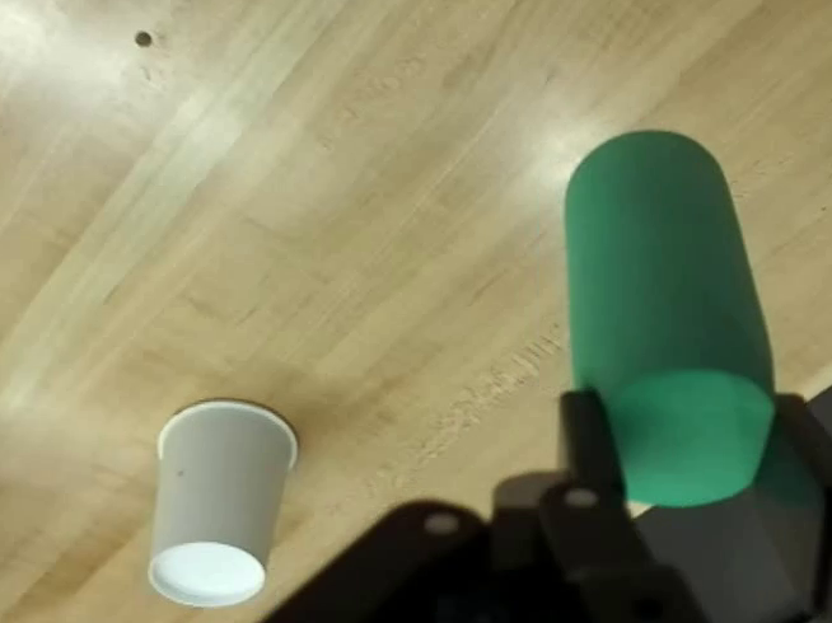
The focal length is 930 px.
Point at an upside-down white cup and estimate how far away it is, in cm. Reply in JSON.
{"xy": [219, 504], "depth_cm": 48.4}
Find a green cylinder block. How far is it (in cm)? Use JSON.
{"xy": [665, 267], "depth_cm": 17.3}
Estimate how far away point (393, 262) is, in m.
0.475
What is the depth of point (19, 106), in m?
0.400
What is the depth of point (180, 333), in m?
0.492
